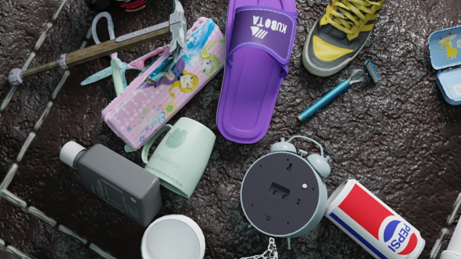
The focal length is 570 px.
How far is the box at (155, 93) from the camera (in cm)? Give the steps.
Edges: (114, 134), (220, 30)
True size ~ 23.7 cm
Size in pixels = sqrt((220 - 114)**2 + (134 - 30)**2) = 148 px
Distance from the camera = focal length * true size / size in pixels = 570 * 23.7 / 148 = 91.3 cm
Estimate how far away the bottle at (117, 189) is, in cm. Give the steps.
Edges: (63, 145), (160, 208)
True size ~ 17.8 cm
Size in pixels = sqrt((160 - 63)**2 + (208 - 145)**2) = 116 px
Distance from the camera = focal length * true size / size in pixels = 570 * 17.8 / 116 = 87.5 cm
